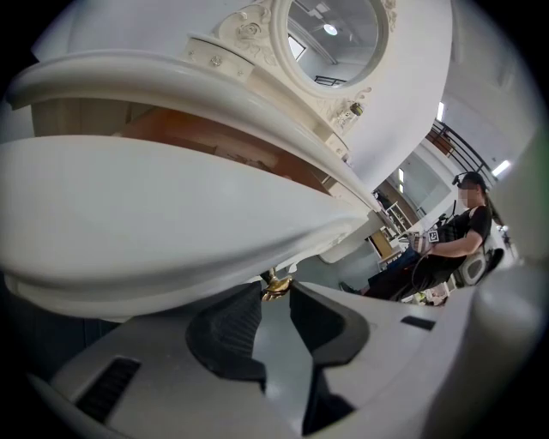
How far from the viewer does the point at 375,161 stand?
922 mm

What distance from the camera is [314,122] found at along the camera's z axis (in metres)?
0.482

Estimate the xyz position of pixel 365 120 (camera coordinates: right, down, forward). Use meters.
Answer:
(0.515, -0.563, 0.535)

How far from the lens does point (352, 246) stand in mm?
1114

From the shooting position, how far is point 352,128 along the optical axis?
0.558 m

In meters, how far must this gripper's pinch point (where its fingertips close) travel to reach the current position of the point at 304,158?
0.140

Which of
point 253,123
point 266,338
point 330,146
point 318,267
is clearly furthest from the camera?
point 318,267

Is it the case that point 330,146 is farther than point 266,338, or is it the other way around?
point 266,338

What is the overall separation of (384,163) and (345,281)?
54.91 inches

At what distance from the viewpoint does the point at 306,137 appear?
0.384ft

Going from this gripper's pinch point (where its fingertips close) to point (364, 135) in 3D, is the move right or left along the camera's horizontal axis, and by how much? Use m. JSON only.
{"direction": "right", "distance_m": 0.554}

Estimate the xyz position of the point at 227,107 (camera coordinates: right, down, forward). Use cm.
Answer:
(-3.2, -7.6, 6.9)

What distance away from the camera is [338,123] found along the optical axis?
467 millimetres

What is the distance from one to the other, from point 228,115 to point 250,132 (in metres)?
0.026

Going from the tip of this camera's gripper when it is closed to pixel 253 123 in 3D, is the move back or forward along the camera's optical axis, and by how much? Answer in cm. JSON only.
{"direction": "back", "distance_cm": 2.3}

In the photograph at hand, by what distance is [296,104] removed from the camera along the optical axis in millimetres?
393

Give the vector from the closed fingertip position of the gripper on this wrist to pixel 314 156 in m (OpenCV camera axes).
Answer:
(0.041, -0.132, 0.037)

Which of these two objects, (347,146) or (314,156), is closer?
(314,156)

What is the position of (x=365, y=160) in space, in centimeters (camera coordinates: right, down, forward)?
(72.2, -46.9, 85.3)

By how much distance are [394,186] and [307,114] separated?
6.518 m

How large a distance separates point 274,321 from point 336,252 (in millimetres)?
905

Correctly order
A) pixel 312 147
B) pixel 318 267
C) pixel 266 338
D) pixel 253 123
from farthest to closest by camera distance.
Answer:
pixel 318 267 > pixel 266 338 > pixel 312 147 > pixel 253 123

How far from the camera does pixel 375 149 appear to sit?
78.2 cm

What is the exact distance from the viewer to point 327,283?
119.8cm

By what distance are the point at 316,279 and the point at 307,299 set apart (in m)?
1.253

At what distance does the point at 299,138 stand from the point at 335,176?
0.135 m

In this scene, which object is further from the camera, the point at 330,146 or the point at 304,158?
the point at 330,146
